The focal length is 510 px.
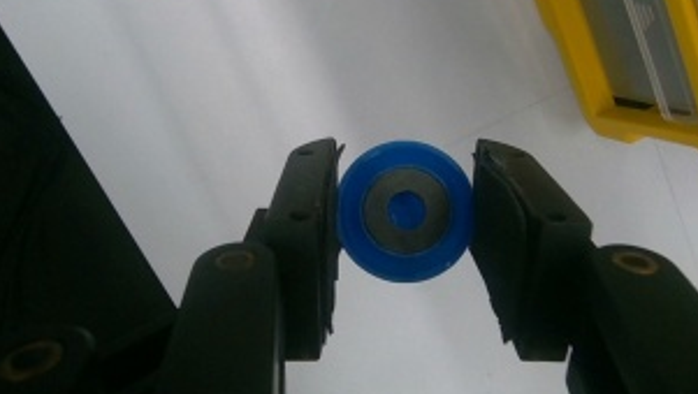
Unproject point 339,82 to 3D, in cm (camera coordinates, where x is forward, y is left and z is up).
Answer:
(31.8, 0.6, 7.3)

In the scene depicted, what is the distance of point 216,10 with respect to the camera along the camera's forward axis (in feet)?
0.985

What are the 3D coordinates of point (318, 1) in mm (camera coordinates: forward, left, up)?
(303, 18, 120)

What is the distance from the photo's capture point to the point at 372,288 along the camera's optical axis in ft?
1.177

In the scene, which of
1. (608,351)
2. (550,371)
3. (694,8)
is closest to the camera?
(608,351)

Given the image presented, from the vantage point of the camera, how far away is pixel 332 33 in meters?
0.309

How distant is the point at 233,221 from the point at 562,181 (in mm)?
226

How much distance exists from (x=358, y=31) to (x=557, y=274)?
0.863 ft

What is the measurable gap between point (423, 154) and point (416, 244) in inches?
0.62

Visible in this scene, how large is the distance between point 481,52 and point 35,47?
27.2 centimetres

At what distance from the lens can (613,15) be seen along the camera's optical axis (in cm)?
25.8

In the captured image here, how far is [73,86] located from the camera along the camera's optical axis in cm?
30.8

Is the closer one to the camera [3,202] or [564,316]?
[564,316]

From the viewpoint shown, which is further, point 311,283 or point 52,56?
point 52,56

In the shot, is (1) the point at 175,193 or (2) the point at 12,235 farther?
(2) the point at 12,235

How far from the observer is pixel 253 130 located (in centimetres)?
32.2

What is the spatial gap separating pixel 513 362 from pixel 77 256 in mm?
359

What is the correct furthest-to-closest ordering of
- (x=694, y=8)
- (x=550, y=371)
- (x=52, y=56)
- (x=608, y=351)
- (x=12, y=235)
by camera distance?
(x=12, y=235) → (x=550, y=371) → (x=52, y=56) → (x=694, y=8) → (x=608, y=351)

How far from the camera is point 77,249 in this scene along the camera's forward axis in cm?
42.5

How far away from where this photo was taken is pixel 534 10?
1.021ft

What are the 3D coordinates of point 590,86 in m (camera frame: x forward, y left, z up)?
(0.302, -0.149, 0.068)

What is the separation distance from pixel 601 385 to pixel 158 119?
302 mm

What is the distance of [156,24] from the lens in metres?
0.300
